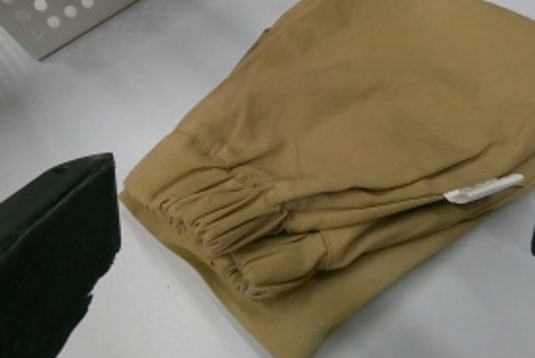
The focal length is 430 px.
<question>Straight-line distance, the small white label located at (467,194) to the tan garment located at (405,92)? Reply in plain English.</question>
<answer>They're about 7 cm apart.</answer>
<question>Measured side to side, is the tan garment located at (405,92) larger than 50 cm? (Y/N)</question>
<answer>N</answer>
